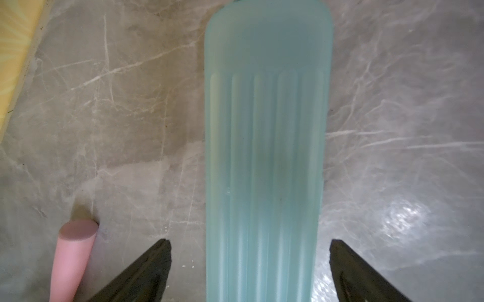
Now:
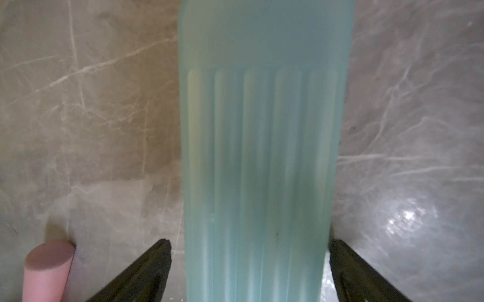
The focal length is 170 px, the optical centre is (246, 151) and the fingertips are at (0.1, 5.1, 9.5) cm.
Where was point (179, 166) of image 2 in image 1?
[194, 148]
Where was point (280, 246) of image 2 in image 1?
[284, 212]
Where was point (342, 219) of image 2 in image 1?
[326, 184]
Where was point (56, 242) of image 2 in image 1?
[81, 221]
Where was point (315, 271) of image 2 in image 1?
[311, 233]
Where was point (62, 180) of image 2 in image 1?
[89, 164]
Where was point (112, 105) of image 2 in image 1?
[137, 99]
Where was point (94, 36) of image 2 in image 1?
[124, 43]
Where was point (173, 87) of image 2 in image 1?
[189, 83]
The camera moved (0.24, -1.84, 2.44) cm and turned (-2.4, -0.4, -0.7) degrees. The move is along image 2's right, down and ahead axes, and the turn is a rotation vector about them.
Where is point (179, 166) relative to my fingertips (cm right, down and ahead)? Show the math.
In image 1: (194, 148)
Lens distortion: small
Corrected for the turn = (194, 148) rotated by (2.4, 0.4, 0.7) degrees = (195, 140)
Shift in y = 140 - 166 = -26 px
Pixels from centre = 140 - 151 = -11 px
Depth = (focal length × move down - pixels from centre × move ahead) / shift = (170 × (-1.84) - (-11) × 2.44) / (-26) = (-312.8 - (-26.84)) / (-26) = -285.96 / (-26) = 11.0 cm
Right of the camera = (x - centre x) × depth / focal length = (179 - 246) × 11.0 / 170 = -4.3 cm
Down from the camera = (y - centre y) × depth / focal length = (166 - 151) × 11.0 / 170 = 1.0 cm
From the fingertips = (right, down, depth) - fingertips = (-4.3, 1.0, 11.0) - (0.1, 5.1, 9.5) = (-4.4, -4.1, 1.5) cm
If I closed now, would that point be between the fingertips? no
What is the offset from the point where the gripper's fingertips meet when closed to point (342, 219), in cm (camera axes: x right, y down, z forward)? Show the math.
In image 1: (326, 184)
Lens distortion: small
Corrected for the turn = (326, 184) rotated by (2.4, 0.4, 0.7) degrees = (326, 178)
Shift in y = 178 - 219 = -41 px
Pixels from centre = 178 - 151 = 27 px
Depth = (focal length × move down - pixels from centre × move ahead) / shift = (170 × (-1.84) - 27 × 2.44) / (-41) = (-312.8 - 65.88) / (-41) = -378.68 / (-41) = 9.2 cm
Right of the camera ≈ 5.2 cm
Down from the camera ≈ 3.4 cm
From the fingertips = (right, down, depth) - fingertips = (5.2, 3.4, 9.2) - (0.1, 5.1, 9.5) = (5.1, -1.7, -0.3) cm
If I closed now, would that point be between the fingertips? no
